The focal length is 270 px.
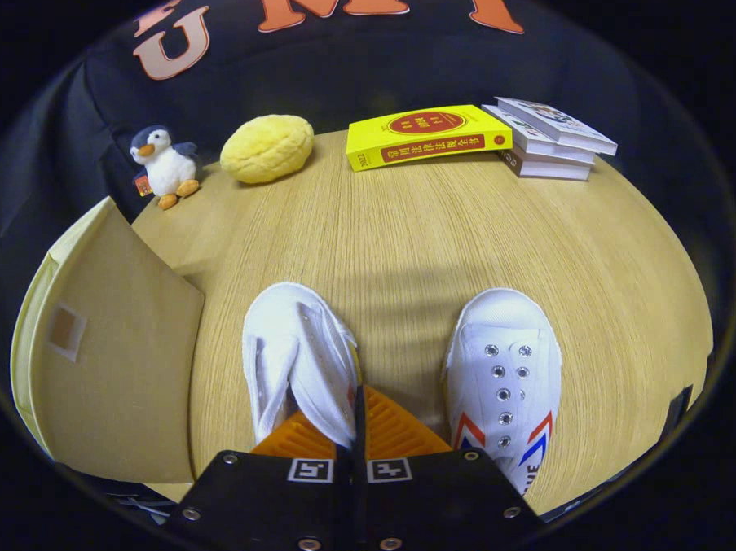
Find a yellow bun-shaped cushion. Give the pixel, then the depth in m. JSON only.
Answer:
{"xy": [266, 147], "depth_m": 0.342}

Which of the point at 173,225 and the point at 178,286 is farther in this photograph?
the point at 173,225

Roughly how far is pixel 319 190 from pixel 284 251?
0.135 meters

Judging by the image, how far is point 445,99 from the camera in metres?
0.457

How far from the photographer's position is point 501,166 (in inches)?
13.76

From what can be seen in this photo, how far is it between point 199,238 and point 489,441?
1.458 ft

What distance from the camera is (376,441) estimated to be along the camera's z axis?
0.087 meters

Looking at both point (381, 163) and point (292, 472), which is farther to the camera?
point (381, 163)

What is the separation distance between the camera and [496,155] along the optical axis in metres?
0.371

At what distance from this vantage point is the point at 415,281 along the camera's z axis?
24.8 cm

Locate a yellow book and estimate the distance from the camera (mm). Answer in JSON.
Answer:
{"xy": [427, 134], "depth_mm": 335}

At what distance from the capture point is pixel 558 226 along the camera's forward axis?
26.5 cm

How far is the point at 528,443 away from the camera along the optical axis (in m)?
0.105

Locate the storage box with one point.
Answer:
(113, 360)

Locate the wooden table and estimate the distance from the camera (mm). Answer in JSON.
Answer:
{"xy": [407, 238], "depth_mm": 284}

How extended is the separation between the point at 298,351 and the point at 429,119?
452mm

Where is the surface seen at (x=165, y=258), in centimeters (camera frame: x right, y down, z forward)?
(-32.4, -3.4, 34.2)

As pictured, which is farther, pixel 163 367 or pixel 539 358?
pixel 163 367

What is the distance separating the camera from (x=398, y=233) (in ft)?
0.949

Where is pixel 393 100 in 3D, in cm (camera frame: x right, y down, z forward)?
(6.5, -45.4, 47.9)

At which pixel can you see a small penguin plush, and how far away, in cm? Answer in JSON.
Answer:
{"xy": [166, 164], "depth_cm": 39.2}

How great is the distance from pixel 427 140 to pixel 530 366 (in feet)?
1.139
